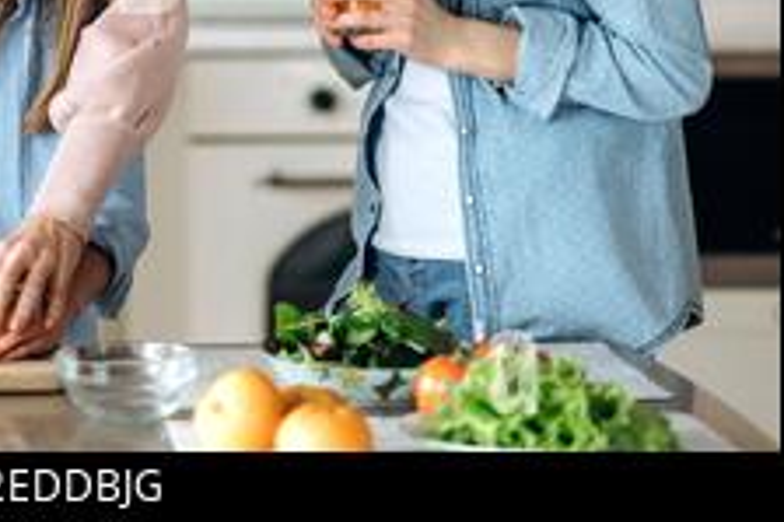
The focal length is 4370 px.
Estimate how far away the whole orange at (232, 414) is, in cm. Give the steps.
Edges: (193, 408), (285, 408)
Physical size ≈ 7.4 cm
Size in pixels = 285 − 193 = 92 px
Depth = focal length × physical size / size in pixels = 4370 × 7.4 / 92 = 351.5 cm
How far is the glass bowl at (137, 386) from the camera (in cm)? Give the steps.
Edges: (61, 377), (198, 377)
Physical size ≈ 11.4 cm
Size in pixels = 198 − 61 = 137 px
Depth = focal length × physical size / size in pixels = 4370 × 11.4 / 137 = 363.6 cm
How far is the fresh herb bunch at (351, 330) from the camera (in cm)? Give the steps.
Edges: (268, 342), (457, 342)
Physical size ≈ 16.3 cm
Size in pixels = 457 − 268 = 189 px
Depth = focal length × physical size / size in pixels = 4370 × 16.3 / 189 = 376.9 cm
